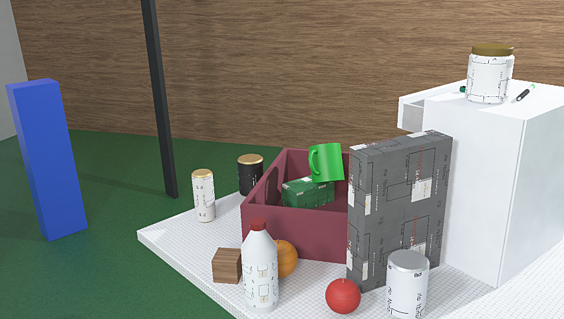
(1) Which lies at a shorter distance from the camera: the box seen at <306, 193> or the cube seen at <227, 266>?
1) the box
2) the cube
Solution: 2) the cube
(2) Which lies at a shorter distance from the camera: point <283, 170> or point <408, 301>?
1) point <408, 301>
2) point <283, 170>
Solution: 1) point <408, 301>
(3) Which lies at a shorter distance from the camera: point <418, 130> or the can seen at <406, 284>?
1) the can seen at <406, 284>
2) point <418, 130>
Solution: 1) the can seen at <406, 284>
